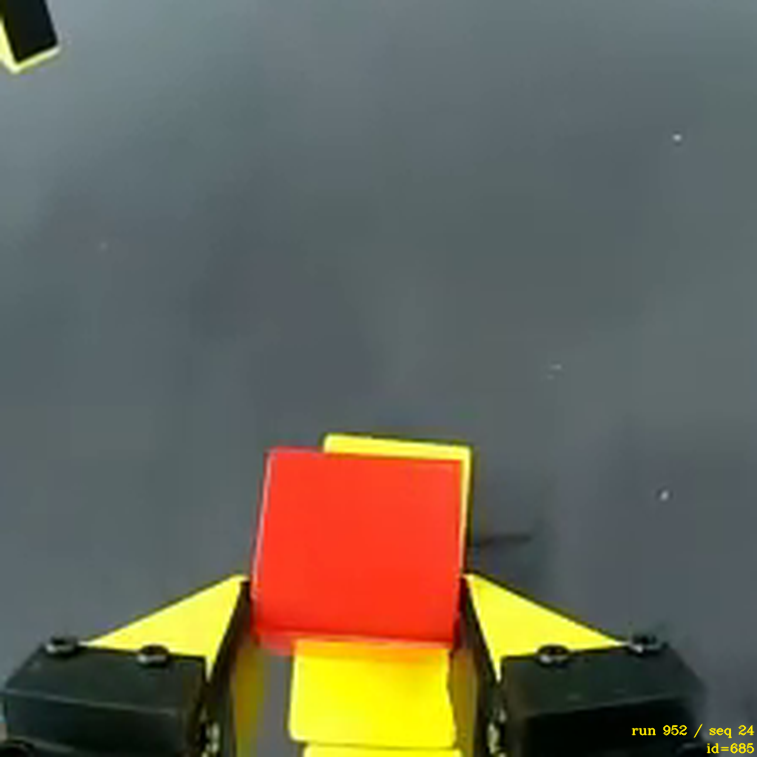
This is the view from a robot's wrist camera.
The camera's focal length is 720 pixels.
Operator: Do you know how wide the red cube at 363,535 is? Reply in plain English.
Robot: Something like 31mm.
